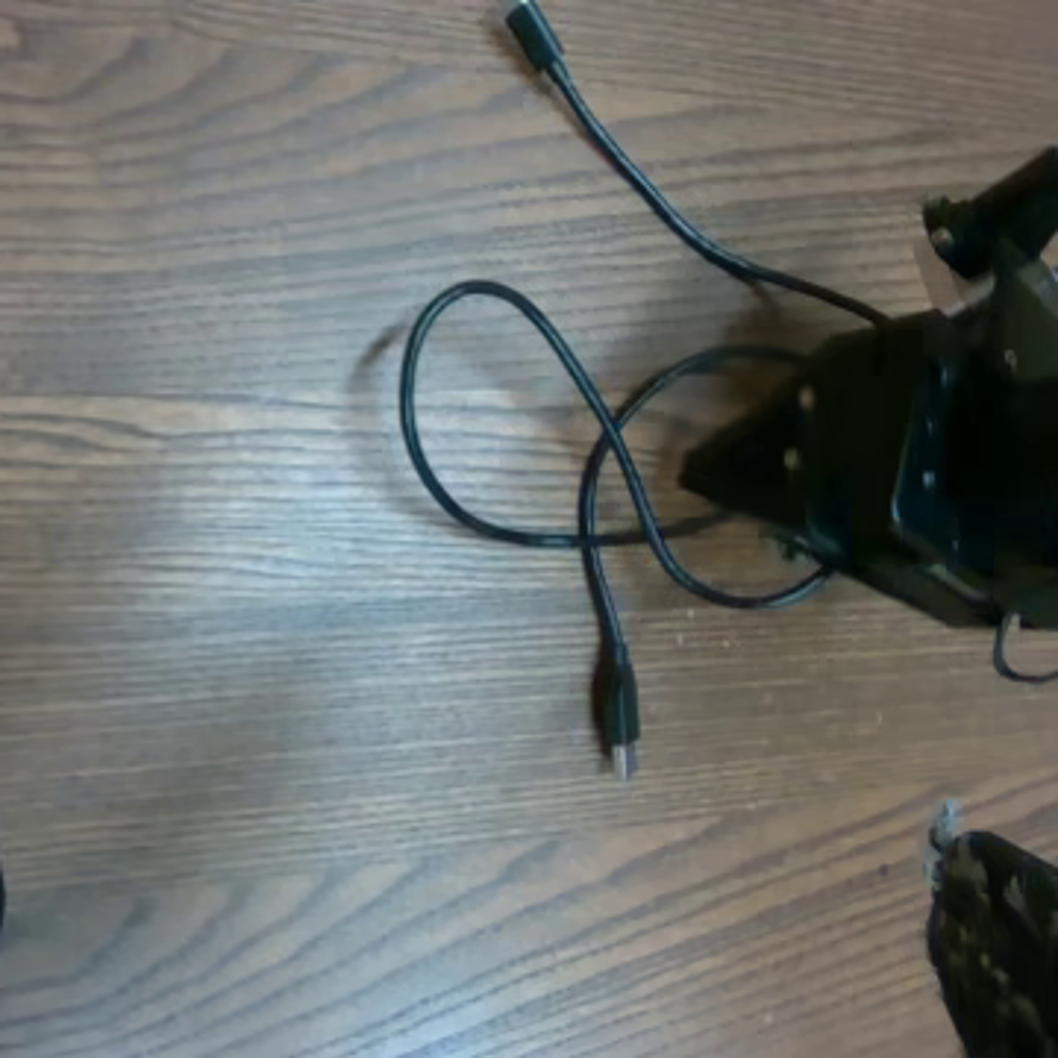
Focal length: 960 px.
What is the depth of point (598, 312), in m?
0.363
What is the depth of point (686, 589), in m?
0.370
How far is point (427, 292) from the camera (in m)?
0.343
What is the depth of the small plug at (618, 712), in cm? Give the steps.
Real size ≈ 5.1 cm
Edge pixels: (613, 644), (624, 779)
Size in the image = √((624 − 613)² + (779 − 644)²) = 135 px
Distance = focal length × real size ÷ size in the image = 960 × 5.1 ÷ 135 = 36.3 cm
